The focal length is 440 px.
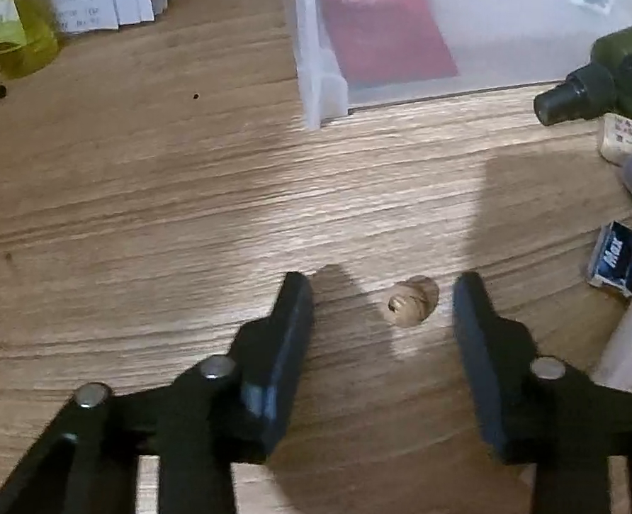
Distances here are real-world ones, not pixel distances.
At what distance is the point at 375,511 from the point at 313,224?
0.310 ft

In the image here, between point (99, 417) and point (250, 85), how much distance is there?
6.43 inches

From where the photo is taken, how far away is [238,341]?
3.74 inches

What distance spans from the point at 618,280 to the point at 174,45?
0.800ft

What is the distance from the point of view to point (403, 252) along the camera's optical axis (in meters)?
0.141

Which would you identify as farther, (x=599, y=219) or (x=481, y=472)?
(x=599, y=219)

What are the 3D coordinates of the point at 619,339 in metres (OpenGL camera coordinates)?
(0.083, -0.027, -0.099)

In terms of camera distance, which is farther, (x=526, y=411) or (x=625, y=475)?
(x=625, y=475)

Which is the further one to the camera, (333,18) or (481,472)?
(333,18)

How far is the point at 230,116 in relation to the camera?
7.15 inches

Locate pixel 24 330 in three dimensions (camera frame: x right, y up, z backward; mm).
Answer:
(-109, -33, -135)

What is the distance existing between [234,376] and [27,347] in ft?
0.338

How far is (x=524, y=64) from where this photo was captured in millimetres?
166

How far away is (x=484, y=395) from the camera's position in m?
0.081

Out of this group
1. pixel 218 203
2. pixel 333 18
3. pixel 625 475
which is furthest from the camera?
pixel 218 203

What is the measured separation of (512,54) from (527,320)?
0.380ft

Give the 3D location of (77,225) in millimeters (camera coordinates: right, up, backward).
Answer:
(-97, 8, -158)

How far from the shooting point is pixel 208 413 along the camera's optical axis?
0.074 m

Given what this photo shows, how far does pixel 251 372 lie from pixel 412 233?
0.081 metres

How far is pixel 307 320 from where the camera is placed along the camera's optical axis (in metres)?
0.114

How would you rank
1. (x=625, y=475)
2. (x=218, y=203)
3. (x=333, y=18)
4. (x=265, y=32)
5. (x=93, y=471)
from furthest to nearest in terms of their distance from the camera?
1. (x=265, y=32)
2. (x=218, y=203)
3. (x=333, y=18)
4. (x=625, y=475)
5. (x=93, y=471)

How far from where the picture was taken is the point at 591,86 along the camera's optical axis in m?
0.147

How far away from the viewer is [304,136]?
17.2cm
